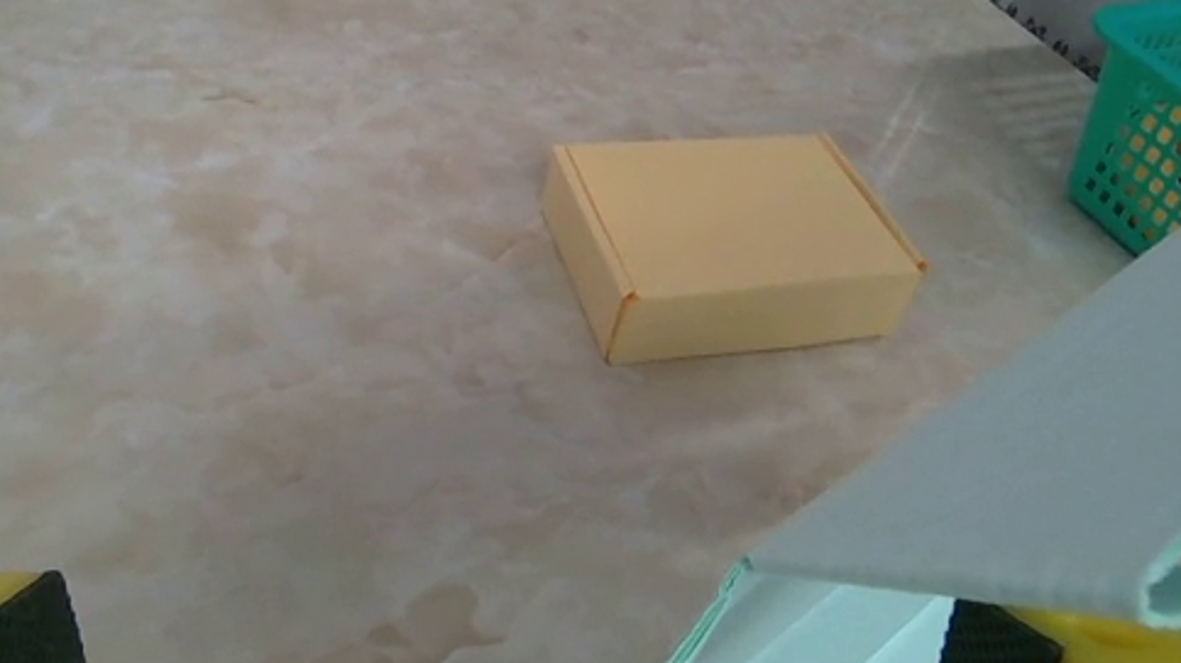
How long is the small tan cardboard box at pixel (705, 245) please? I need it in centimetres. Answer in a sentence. Tip to tip, the small tan cardboard box at pixel (705, 245) measures about 16.1 centimetres.
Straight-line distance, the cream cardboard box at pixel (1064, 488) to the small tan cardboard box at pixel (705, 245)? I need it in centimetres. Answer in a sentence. Taking depth into account, the cream cardboard box at pixel (1064, 488) and the small tan cardboard box at pixel (705, 245) are 34.8 centimetres apart.
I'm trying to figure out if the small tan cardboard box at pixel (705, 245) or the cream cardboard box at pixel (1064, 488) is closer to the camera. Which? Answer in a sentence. When the small tan cardboard box at pixel (705, 245) and the cream cardboard box at pixel (1064, 488) are compared by distance to the camera, the closer is the cream cardboard box.
